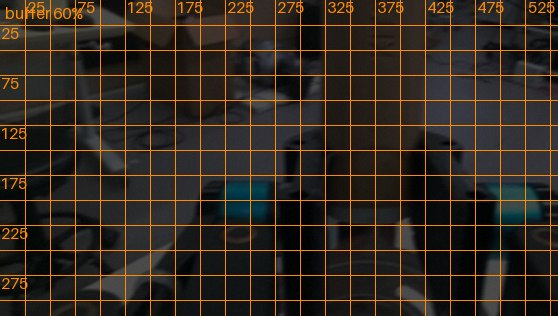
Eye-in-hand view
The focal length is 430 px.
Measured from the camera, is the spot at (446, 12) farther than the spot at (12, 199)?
yes
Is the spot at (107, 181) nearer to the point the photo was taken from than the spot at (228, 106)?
yes
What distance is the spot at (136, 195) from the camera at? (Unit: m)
1.75
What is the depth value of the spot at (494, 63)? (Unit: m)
3.71
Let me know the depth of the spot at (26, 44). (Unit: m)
1.34
